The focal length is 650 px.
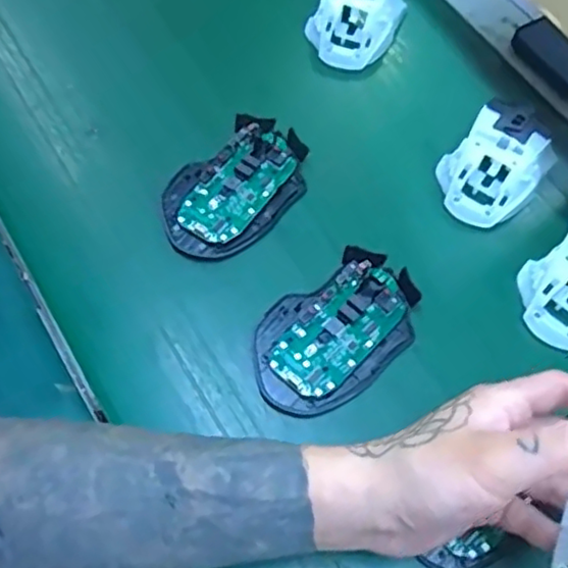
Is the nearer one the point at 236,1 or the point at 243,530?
the point at 243,530

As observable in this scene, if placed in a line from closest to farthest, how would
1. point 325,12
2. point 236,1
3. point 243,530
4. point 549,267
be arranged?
point 243,530 < point 549,267 < point 325,12 < point 236,1

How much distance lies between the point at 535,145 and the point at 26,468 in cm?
37.1

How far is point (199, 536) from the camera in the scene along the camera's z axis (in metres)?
0.288

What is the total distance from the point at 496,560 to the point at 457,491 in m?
0.110

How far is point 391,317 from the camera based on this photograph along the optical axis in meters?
0.402

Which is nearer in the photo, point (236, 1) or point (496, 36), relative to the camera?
point (496, 36)

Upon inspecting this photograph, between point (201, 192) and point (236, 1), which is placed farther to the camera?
point (236, 1)

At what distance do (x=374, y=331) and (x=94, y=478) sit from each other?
0.607 ft

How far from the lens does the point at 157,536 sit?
0.288 m

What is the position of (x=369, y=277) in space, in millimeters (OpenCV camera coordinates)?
(55, -4, 411)

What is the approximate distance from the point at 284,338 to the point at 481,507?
0.169 meters

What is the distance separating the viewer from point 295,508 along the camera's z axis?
0.928 ft

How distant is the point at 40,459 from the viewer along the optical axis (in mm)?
292

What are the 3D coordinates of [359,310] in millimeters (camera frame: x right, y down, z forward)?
(48, 17, 402)

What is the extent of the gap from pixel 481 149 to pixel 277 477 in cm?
27.5

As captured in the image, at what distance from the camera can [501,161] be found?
0.442 metres

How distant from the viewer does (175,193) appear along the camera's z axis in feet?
1.462

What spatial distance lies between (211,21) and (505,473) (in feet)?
1.837

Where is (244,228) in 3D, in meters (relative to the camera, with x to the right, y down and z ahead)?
(-0.026, -0.036, 0.432)

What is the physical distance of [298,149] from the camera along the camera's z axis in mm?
460

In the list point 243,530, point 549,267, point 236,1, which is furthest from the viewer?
point 236,1

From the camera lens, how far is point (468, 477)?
25.6 centimetres
